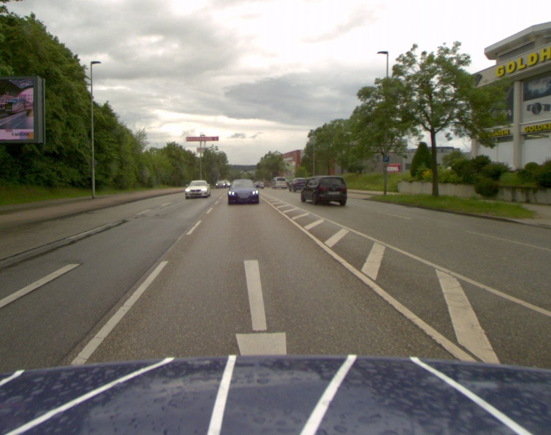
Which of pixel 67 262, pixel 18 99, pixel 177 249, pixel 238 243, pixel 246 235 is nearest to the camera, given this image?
pixel 67 262

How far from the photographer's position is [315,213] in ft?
52.5

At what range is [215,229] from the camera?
1114 cm

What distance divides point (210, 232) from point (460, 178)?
2439 cm

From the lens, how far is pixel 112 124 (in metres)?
37.4

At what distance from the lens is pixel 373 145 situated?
51593mm

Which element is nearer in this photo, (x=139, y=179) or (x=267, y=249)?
(x=267, y=249)

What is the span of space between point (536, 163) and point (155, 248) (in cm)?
2563

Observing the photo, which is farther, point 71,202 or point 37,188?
point 37,188

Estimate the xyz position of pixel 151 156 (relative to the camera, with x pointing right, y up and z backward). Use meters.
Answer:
(-20.16, 9.72, -53.90)

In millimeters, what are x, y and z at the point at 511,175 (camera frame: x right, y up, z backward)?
(14908, 2887, -24769)

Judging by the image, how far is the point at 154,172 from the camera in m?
53.8

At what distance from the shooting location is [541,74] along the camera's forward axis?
27870 millimetres

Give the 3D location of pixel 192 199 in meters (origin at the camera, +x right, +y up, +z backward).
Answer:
(-6.74, 1.45, -27.31)

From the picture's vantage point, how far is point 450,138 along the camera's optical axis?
23208 millimetres

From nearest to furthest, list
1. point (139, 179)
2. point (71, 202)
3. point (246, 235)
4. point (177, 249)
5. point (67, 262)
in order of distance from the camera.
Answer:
point (67, 262)
point (177, 249)
point (246, 235)
point (71, 202)
point (139, 179)

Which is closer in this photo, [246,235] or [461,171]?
[246,235]

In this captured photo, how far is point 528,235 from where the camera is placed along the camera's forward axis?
1103 cm

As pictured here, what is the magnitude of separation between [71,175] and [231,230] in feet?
80.5

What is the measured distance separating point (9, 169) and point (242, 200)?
56.7ft

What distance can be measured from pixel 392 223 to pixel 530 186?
14342mm

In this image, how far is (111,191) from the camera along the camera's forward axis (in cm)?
3512

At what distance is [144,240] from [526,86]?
32.2 meters
